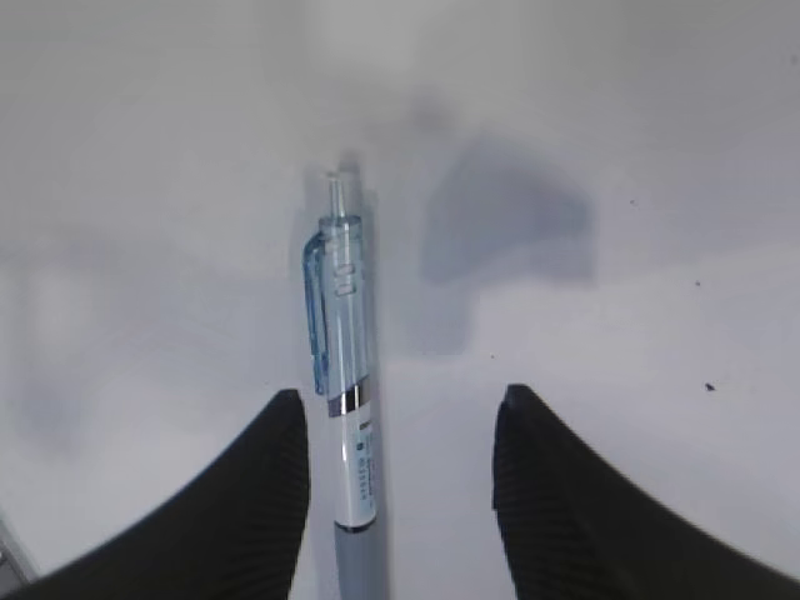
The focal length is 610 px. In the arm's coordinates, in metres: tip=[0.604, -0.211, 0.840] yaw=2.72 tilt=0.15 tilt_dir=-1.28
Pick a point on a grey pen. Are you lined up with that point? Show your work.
Grey pen: pixel (334, 250)
Going straight down, the gripper lands at: (410, 318)
Error right in the image ≈ -0.019 m
Error up in the image ≈ 0.020 m
Image right, in the arm's axes = (cos(yaw), sin(yaw)) = (cos(2.72), sin(2.72)) = (-0.912, 0.409)
Image up, in the arm's axes = (-sin(yaw), cos(yaw)) = (-0.409, -0.912)
Move = error right × image right + error up × image up = -0.019 × (-0.912, 0.409) + 0.020 × (-0.409, -0.912) = (0.009, -0.026) m
New position = tip + move = (0.604, -0.211) + (0.009, -0.026) = (0.613, -0.237) m
Distance to move = √(0.009² + (-0.026)²) = 0.028 m
Lined up (within 0.02 m)? 0.028 ≥ 0.02, so no
